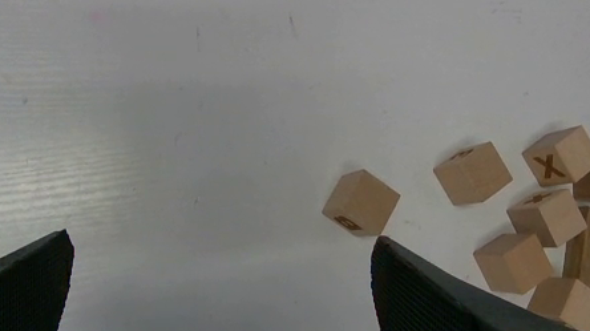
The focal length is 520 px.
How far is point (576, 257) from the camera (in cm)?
36.7
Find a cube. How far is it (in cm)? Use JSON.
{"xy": [475, 172], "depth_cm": 33.4}
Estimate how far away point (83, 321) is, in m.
0.293
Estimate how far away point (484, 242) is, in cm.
36.2
